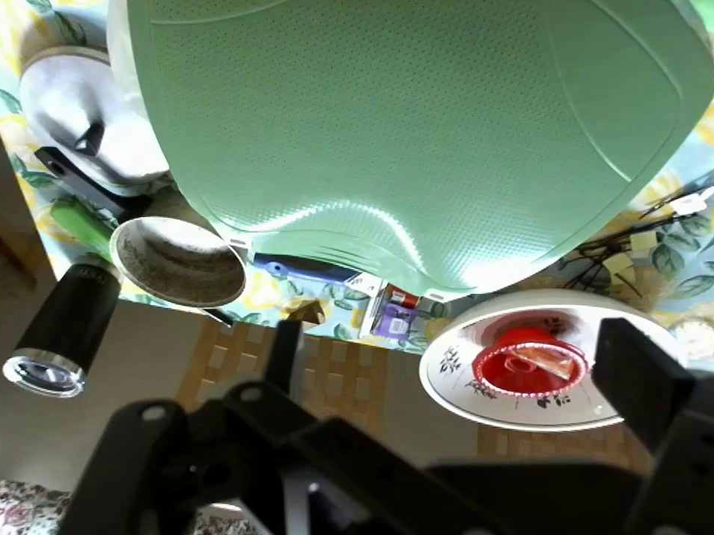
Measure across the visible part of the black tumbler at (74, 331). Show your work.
True size ≈ 8.3 cm
Endpoints: (39, 309), (98, 346)
Size in pixels = √((98 − 39)² + (346 − 309)²) = 70 px
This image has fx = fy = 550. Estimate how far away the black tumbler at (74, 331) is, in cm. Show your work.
Depth = focal length × true size ÷ size in pixels = 550 × 8.3 ÷ 70 = 65.2 cm
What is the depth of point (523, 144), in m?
0.267
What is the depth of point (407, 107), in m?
0.257
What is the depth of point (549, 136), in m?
0.264
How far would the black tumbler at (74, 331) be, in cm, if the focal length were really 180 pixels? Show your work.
Depth = focal length × true size ÷ size in pixels = 180 × 8.3 ÷ 70 = 21.3 cm
